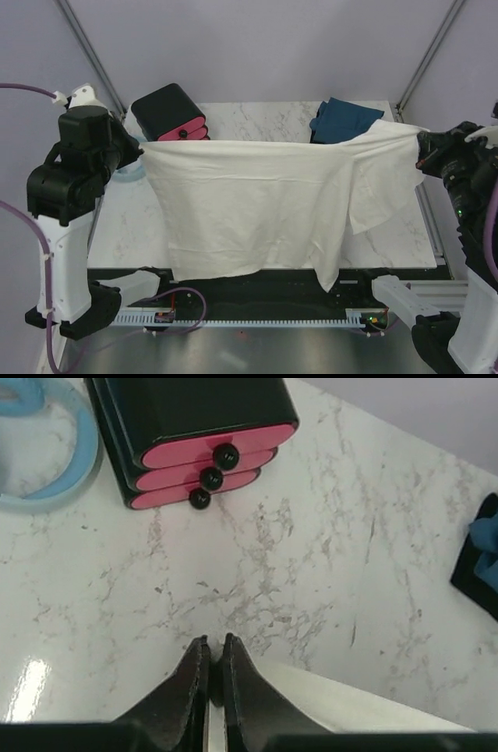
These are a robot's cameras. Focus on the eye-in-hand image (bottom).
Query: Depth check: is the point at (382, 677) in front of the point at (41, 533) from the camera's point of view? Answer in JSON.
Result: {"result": false}
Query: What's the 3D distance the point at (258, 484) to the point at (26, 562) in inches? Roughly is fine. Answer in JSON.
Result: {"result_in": 13}
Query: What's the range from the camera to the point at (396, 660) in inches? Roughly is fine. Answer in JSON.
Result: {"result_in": 26}
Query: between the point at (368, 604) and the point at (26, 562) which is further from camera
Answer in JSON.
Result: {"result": "point at (368, 604)"}
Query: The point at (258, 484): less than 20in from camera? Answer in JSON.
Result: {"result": false}
